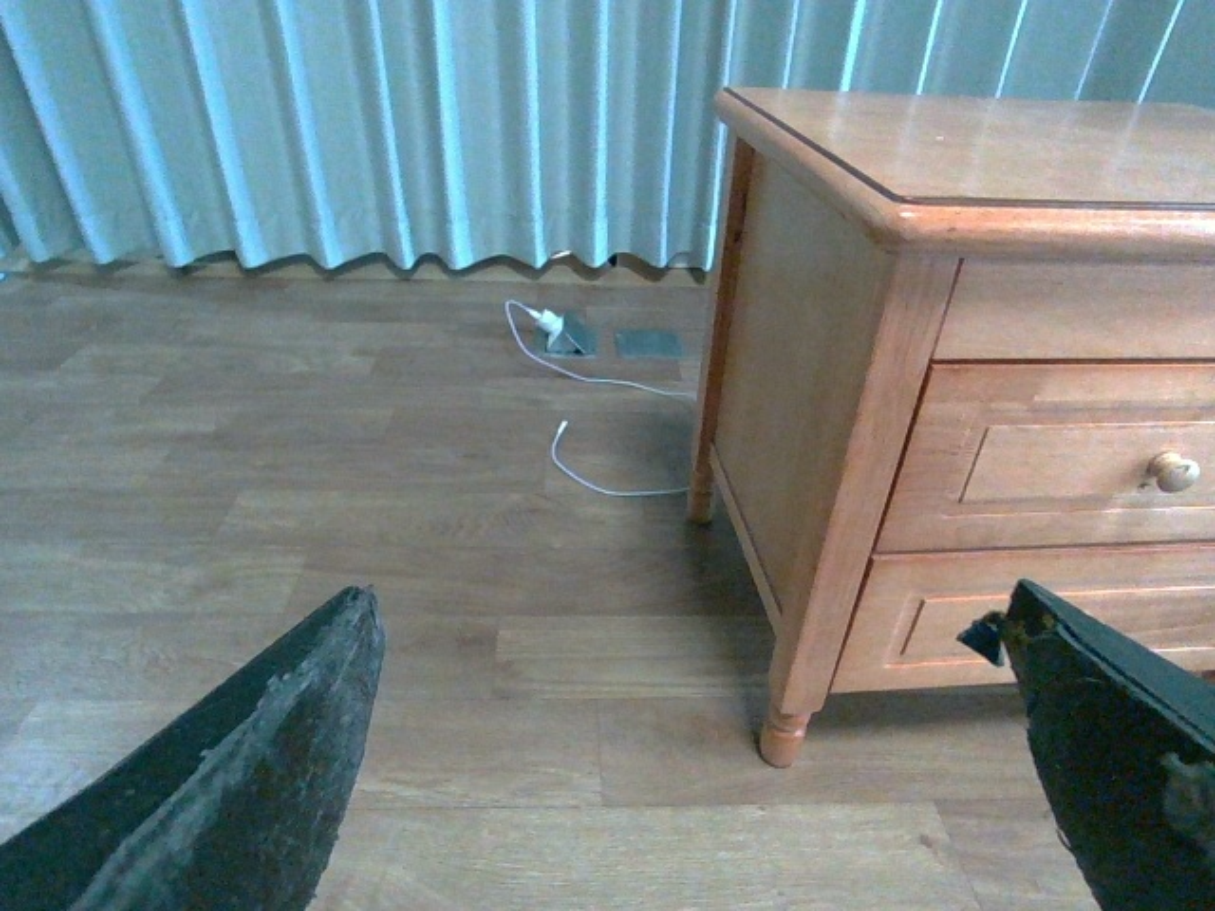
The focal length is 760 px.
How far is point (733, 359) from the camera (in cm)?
79.3
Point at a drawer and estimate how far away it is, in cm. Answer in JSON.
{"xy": [1028, 454], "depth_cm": 48.7}
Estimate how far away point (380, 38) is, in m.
1.41
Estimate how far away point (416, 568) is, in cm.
90.5
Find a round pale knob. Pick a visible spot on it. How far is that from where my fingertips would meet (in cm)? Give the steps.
Where the fingertips would meet: at (673, 626), depth ≈ 10.2 cm
Round pale knob: at (1174, 473), depth ≈ 49.2 cm
Ahead = object depth − fingertip depth = 49.2 − 10.2 = 39.0 cm
Right of the fingertips ≈ 36.3 cm
Down from the fingertips ≈ -1.7 cm
Distance = √(ahead² + right² + down²) = √(39.0² + 36.3² + (-1.7)²) = 53.3 cm
